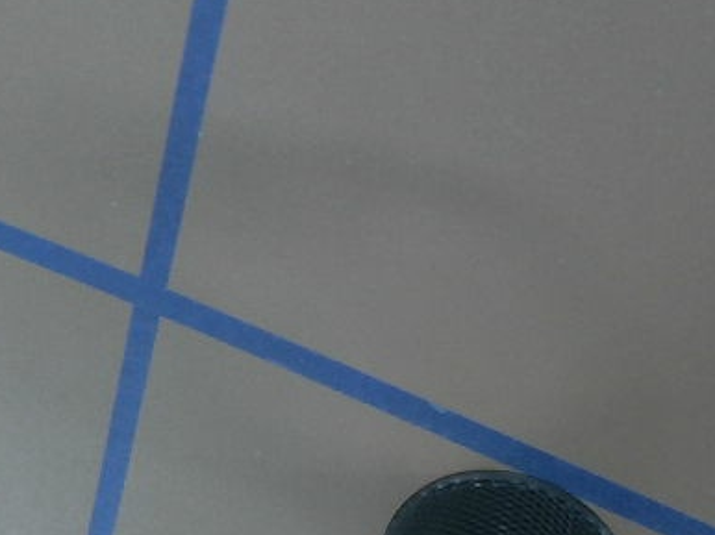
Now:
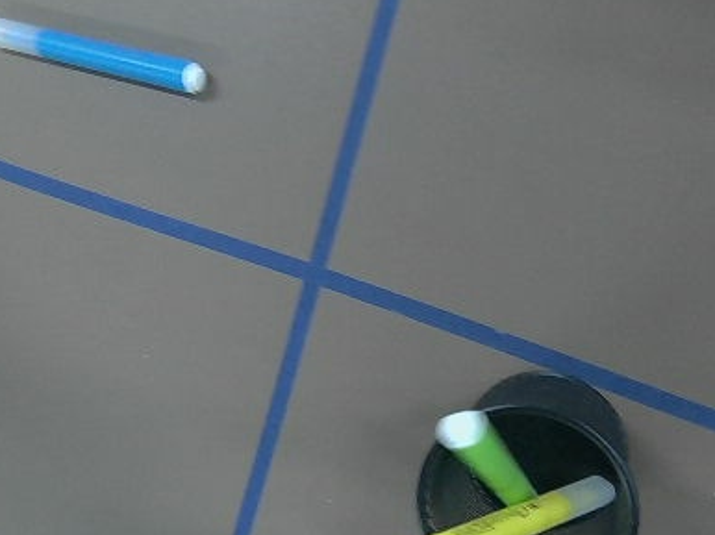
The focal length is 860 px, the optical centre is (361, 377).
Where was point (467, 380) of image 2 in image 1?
[392, 473]
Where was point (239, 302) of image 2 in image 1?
[40, 331]
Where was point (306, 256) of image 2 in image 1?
[135, 268]
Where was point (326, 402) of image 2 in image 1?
[180, 483]
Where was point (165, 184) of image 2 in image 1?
out of view
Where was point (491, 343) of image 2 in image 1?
[425, 422]
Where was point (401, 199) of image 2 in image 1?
[279, 186]
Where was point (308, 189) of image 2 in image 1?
[129, 161]
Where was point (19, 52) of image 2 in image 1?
out of view
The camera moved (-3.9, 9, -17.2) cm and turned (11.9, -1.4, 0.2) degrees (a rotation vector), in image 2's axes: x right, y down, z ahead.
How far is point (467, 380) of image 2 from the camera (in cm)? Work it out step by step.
Match in image 1: (392, 473)
Lens distortion: small
Corrected for the turn = (392, 473) rotated by (-11.9, 1.4, -0.2) degrees = (416, 661)
Parallax in y = 661 - 380 = 281 px
Pixels from centre = 661 - 377 = 284 px
Depth = (focal length * move down - pixels from centre * move ahead) / parallax = (860 * 9 - 284 * (-17.2)) / 281 = (7740 - (-4884.8)) / 281 = 12624.8 / 281 = 44.9 cm
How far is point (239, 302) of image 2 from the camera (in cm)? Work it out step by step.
Match in image 1: (40, 331)
Lens distortion: small
Corrected for the turn = (40, 331) rotated by (-11.9, 1.4, -0.2) degrees = (61, 511)
Parallax in y = 511 - 302 = 209 px
Pixels from centre = 511 - 377 = 134 px
Depth = (focal length * move down - pixels from centre * move ahead) / parallax = (860 * 9 - 134 * (-17.2)) / 209 = (7740 - (-2304.8)) / 209 = 10044.8 / 209 = 48.1 cm
